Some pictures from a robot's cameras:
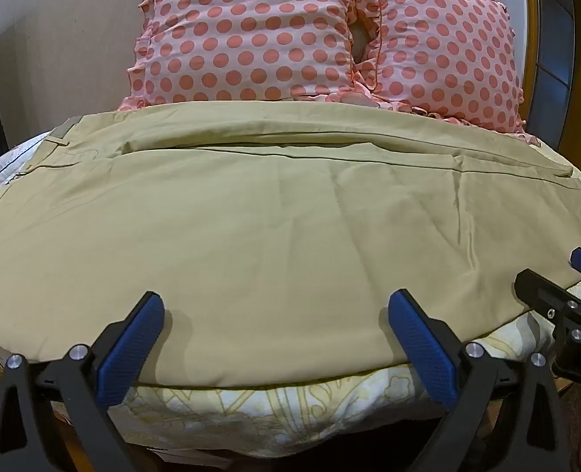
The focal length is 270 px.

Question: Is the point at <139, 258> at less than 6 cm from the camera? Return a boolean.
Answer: false

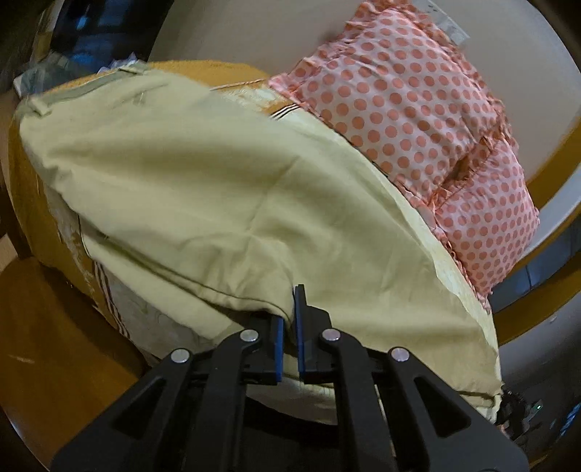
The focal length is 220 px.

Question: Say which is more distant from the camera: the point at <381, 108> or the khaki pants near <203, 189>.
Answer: the point at <381, 108>

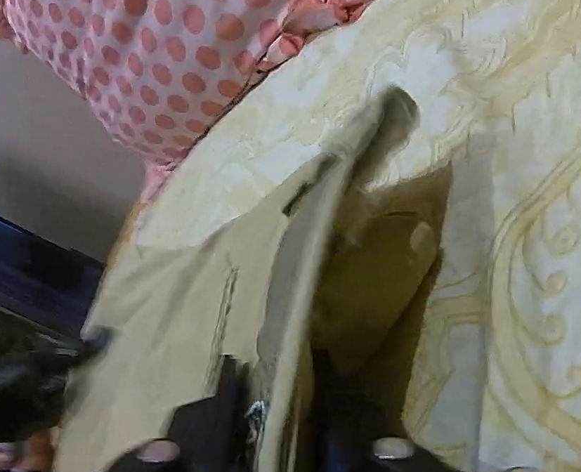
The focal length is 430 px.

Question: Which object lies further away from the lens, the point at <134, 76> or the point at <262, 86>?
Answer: the point at <134, 76>

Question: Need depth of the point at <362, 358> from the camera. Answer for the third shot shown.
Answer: 11.7 cm

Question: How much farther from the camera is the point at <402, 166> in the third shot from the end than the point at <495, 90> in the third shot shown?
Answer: 11.0 cm

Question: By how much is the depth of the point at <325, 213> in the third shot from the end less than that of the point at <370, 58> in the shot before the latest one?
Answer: 18.9 cm

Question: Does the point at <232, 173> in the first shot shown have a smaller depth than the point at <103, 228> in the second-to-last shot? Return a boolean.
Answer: false

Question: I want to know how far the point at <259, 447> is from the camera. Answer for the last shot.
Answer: 8.0 cm

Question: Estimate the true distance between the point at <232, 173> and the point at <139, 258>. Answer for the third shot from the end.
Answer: 10.5 cm

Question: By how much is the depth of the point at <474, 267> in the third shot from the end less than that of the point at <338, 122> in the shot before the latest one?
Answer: 31.2 cm

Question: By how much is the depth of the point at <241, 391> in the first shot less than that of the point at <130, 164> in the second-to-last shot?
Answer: 2.7 cm

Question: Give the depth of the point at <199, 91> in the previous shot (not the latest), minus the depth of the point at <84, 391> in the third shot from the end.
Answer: 15.1 cm

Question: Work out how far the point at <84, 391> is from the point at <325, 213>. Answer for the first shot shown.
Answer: 15.4 cm

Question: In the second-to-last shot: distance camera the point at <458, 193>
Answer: 49.0 cm

